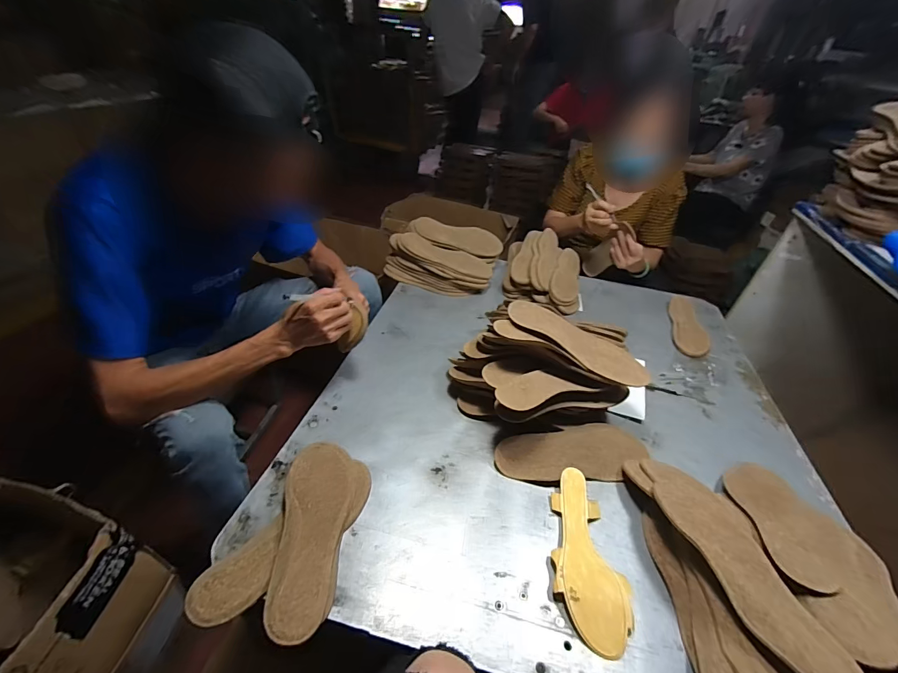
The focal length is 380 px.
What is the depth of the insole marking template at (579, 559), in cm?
52.3
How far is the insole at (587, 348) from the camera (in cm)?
67.8
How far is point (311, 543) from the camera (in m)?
0.488
